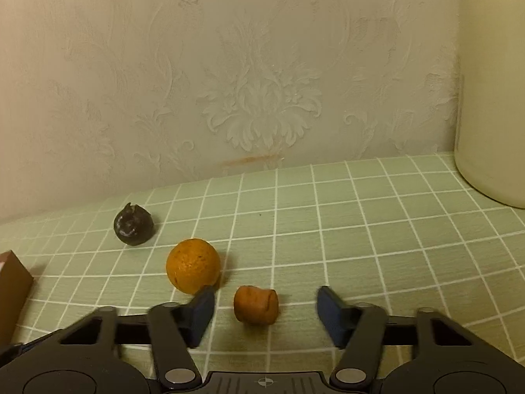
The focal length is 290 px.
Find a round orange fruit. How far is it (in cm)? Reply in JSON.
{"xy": [193, 264], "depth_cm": 18.6}
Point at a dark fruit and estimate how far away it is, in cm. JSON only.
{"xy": [134, 227], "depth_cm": 25.8}
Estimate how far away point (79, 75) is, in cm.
27.3
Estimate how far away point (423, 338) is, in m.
0.07
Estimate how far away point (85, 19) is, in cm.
22.9
